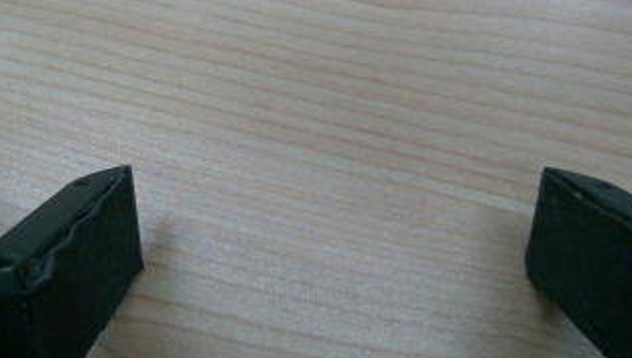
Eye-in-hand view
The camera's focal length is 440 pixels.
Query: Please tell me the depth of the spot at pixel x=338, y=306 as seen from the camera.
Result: About 9.4 centimeters.
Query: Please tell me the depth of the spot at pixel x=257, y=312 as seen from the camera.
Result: About 9.3 centimeters.
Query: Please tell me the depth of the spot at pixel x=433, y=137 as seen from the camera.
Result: About 11.3 centimeters.
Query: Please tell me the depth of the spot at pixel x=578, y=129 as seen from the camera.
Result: About 11.5 centimeters.
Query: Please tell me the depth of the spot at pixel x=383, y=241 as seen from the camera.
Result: About 10.1 centimeters.
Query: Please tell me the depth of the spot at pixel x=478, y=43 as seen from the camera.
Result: About 12.7 centimeters.
